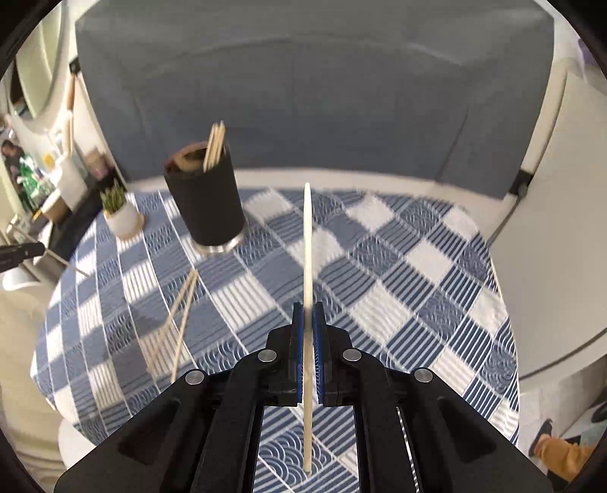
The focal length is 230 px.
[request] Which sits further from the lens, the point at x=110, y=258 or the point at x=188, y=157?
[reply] The point at x=110, y=258
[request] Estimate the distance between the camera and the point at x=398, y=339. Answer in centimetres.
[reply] 29.0 cm
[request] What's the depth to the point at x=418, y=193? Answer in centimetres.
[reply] 52.4 cm
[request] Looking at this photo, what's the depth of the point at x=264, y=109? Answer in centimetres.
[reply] 40.8 cm
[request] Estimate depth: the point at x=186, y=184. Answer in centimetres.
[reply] 27.8 cm
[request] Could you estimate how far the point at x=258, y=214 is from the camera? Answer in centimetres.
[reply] 44.5 cm
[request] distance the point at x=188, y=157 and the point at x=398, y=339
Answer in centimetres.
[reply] 42.5 cm
